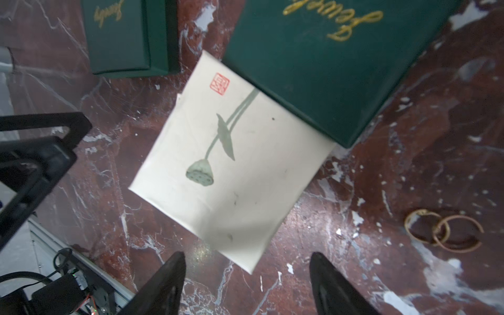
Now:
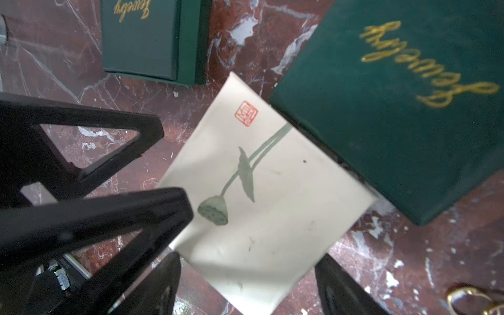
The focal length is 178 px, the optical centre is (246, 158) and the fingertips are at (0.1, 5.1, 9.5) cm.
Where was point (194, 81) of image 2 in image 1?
[168, 69]
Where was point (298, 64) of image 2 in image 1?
[238, 28]
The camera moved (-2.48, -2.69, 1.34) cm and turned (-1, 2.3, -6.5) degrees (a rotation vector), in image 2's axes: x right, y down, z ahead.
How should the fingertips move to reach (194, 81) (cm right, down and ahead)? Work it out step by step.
Match in image 1: (168, 69)
Lens distortion: small
Without the rotation = (168, 69) rotated by (1, -2.3, 6.5) degrees = (170, 55)
Disparity in y = 55 − 81 = -26 px
Pixels from centre = 55 − 158 = -103 px
Depth = (focal length × move down − pixels from centre × move ahead) ÷ disparity = (178 × (-2.69) − (-103) × 1.34) ÷ (-26) = (-478.82 − (-138.02)) ÷ (-26) = -340.8 ÷ (-26) = 13.1 cm
Right of the camera ≈ -3.8 cm
Down from the camera ≈ -5.3 cm
From the fingertips = (right, down, depth) − fingertips = (-3.8, -5.3, 13.1) − (0.1, 5.1, 9.5) = (-3.9, -10.4, 3.6) cm
Would closing now pinch that exact spot? no
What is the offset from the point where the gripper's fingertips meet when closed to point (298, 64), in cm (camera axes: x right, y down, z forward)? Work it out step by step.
Match in image 1: (238, 28)
Lens distortion: small
Without the rotation = (238, 28) rotated by (1, -2.3, 6.5) degrees = (246, 23)
Disparity in x = 246 − 298 = -52 px
Pixels from centre = 246 − 246 = 0 px
Depth = (focal length × move right − pixels from centre × move ahead) ÷ disparity = (178 × (-2.48) − 0 × 1.34) ÷ (-52) = (-441.44 − 0) ÷ (-52) = -441.44 ÷ (-52) = 8.5 cm
Right of the camera ≈ 2.5 cm
Down from the camera ≈ -4.2 cm
From the fingertips = (right, down, depth) − fingertips = (2.5, -4.2, 8.5) − (0.1, 5.1, 9.5) = (2.4, -9.3, -1.0) cm
Would closing now pinch that exact spot? no
